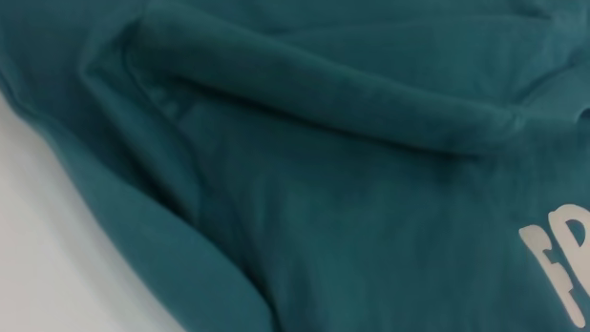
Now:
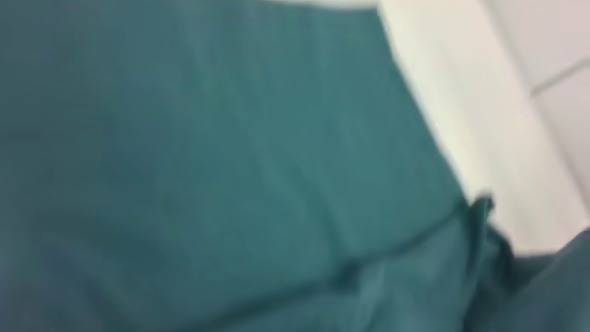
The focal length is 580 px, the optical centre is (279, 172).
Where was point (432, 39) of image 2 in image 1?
out of view
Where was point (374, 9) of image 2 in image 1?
out of view
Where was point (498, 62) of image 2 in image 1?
out of view
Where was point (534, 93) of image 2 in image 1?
out of view
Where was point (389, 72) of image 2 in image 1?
out of view
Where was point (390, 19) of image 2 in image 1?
out of view
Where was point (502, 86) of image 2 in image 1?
out of view
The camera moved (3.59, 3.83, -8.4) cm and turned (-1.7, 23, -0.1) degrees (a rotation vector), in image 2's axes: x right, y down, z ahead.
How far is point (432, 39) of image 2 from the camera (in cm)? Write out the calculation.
In image 1: out of view, so can't triangulate
Depth: about 70.7 cm
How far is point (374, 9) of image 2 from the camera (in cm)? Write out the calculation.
In image 1: out of view, so can't triangulate
Depth: about 62.5 cm
